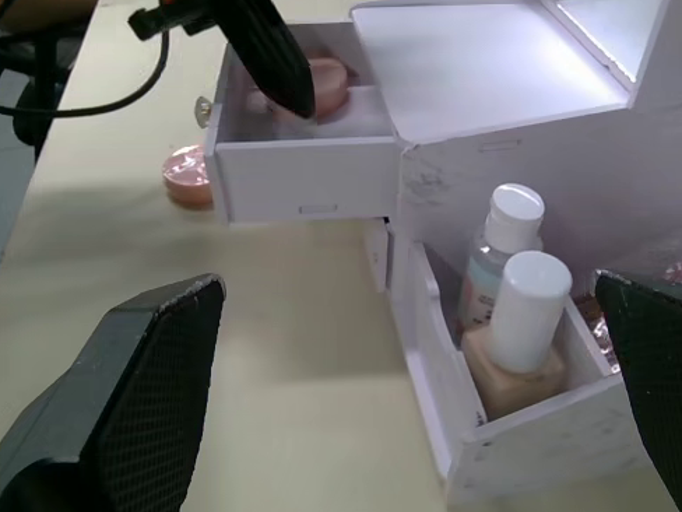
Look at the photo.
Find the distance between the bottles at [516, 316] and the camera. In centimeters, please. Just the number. 19.7
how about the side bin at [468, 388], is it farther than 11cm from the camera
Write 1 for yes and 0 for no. 1
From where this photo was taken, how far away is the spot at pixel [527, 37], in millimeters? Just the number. 312
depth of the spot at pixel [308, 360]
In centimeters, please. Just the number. 29.4
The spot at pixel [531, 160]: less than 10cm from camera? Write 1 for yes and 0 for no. 0
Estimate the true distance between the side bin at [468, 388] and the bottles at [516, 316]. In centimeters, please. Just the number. 3.8
